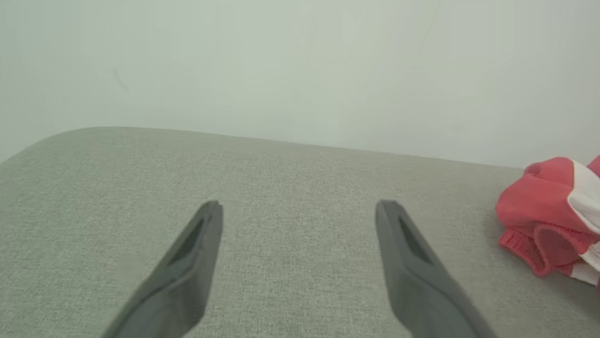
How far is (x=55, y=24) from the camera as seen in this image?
60.4 cm

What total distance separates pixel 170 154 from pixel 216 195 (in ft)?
0.363

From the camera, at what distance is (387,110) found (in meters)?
0.667

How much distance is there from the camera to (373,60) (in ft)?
2.084

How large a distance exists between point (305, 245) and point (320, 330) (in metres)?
0.078

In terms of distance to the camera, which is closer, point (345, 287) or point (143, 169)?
point (345, 287)

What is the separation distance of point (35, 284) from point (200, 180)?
167 millimetres

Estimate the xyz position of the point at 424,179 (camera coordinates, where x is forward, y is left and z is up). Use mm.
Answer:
(433, -140, -12)

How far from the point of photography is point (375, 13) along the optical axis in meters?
0.608

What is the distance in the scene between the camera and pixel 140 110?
660 mm

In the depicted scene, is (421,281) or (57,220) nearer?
(421,281)

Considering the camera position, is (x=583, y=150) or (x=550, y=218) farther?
(x=583, y=150)

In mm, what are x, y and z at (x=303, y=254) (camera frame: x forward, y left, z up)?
(290, -3, -66)

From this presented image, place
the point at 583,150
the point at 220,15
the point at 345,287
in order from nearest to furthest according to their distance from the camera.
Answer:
the point at 345,287, the point at 220,15, the point at 583,150

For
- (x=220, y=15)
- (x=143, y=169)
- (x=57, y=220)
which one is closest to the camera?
(x=57, y=220)

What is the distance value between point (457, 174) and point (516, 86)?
299 mm

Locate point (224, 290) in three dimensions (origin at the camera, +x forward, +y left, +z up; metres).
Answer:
(0.252, 0.051, -0.082)

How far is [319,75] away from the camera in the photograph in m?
0.642

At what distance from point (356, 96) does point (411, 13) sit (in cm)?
14.8

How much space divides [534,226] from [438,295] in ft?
0.853

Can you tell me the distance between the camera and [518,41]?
62.7 cm

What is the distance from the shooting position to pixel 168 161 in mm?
409

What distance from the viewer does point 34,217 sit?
0.304 m
